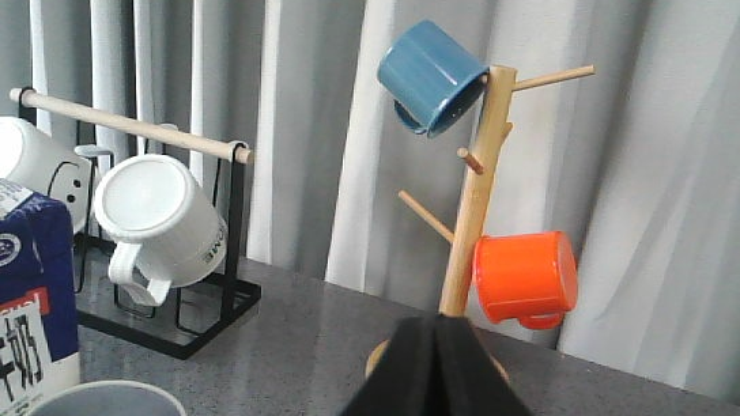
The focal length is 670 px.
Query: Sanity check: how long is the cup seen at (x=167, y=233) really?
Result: 11.5 cm.
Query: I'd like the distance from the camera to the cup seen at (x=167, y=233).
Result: 51.9 cm.
